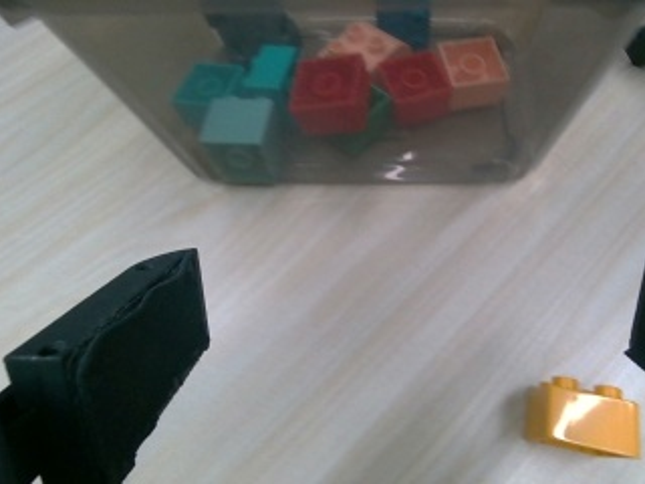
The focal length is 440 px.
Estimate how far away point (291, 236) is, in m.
0.23
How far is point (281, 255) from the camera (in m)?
0.22
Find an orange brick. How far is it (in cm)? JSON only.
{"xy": [585, 416], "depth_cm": 15.6}
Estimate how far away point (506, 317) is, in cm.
20.3
